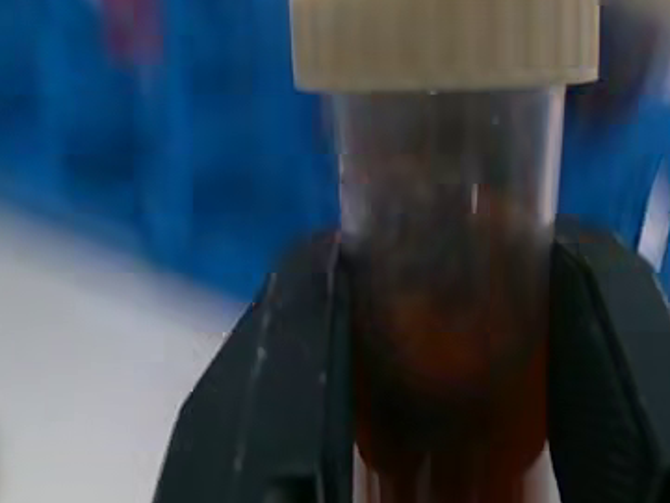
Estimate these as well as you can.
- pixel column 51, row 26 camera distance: 20.5 centimetres.
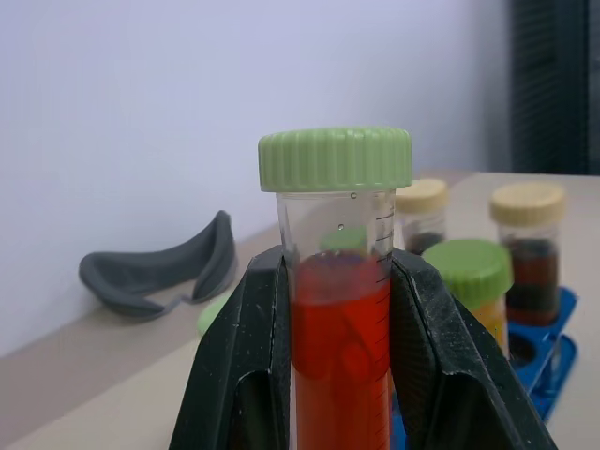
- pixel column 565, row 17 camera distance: 87.8 centimetres.
